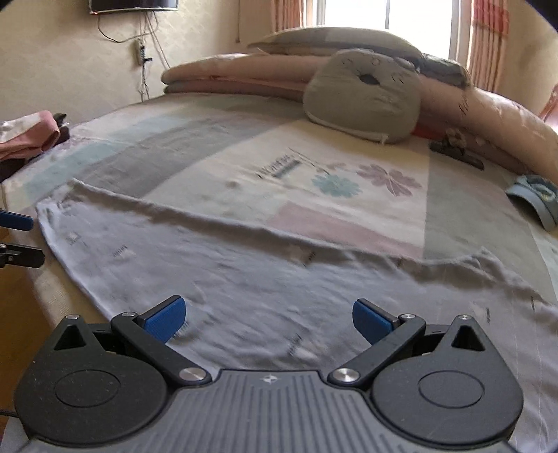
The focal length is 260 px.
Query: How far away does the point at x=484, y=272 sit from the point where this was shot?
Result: around 8.2 inches
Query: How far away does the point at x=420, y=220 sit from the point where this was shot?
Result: around 11.8 inches
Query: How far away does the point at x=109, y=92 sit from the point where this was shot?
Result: around 50.5 inches
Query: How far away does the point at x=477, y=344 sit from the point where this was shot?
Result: around 2.4 inches
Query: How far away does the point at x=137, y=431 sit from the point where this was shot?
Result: around 1.4 inches
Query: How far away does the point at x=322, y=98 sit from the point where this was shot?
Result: around 23.1 inches
